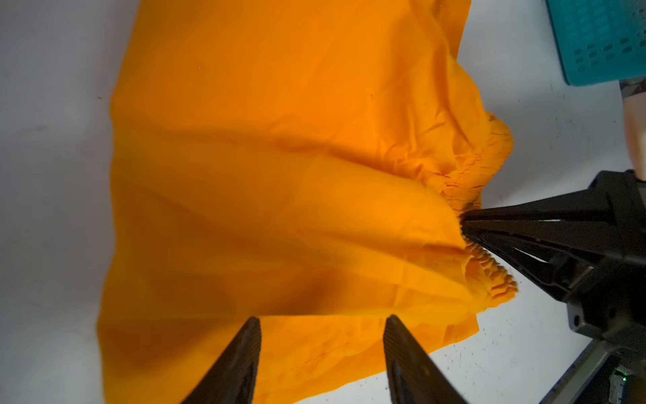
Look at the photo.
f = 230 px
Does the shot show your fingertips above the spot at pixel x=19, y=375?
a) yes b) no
a)

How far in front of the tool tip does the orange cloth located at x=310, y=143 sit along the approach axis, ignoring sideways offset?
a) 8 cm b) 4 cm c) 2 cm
a)

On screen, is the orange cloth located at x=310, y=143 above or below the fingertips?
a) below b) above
b)

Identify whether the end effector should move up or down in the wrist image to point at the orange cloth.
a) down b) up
b)

